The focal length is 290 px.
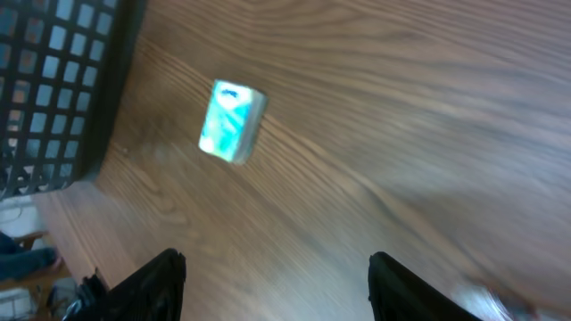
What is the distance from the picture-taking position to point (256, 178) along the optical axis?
30.2 centimetres

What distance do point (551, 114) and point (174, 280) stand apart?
0.770 feet

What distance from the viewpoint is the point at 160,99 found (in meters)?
0.393

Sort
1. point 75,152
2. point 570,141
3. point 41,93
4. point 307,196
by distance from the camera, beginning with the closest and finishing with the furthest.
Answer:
point 570,141, point 307,196, point 41,93, point 75,152

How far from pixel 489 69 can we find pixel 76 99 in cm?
46.4

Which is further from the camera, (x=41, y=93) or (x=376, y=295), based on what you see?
(x=41, y=93)

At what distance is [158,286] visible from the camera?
0.076 m

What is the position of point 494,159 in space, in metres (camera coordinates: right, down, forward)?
(0.145, 0.000, 0.197)

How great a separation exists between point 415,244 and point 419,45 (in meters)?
0.155

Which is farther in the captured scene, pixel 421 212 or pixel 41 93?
pixel 41 93

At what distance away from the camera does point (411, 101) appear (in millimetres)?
227

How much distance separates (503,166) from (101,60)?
469 mm

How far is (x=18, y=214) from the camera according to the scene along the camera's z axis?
2349 mm

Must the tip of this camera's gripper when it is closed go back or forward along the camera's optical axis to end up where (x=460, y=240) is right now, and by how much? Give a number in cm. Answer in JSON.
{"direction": "forward", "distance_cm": 11.0}

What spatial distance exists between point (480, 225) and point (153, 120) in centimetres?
38.6

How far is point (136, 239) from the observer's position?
1.337ft

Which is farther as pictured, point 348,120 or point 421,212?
point 348,120

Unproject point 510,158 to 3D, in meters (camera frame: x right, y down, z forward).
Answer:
(0.153, -0.001, 0.192)

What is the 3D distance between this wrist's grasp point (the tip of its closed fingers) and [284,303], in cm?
21.1

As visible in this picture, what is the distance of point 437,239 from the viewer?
213mm

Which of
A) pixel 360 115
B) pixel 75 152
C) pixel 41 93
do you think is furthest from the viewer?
pixel 75 152

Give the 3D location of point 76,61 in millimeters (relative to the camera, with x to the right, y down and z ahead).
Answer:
(-265, -126, 368)

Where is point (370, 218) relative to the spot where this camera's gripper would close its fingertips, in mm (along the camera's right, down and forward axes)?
(73, 14, 144)

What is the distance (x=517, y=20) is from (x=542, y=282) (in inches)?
6.77

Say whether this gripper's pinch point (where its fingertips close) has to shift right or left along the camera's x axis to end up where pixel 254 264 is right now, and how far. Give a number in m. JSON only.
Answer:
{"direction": "left", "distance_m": 0.029}

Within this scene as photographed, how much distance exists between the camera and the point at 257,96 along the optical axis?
286 mm

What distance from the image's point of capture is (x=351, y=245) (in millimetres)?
247
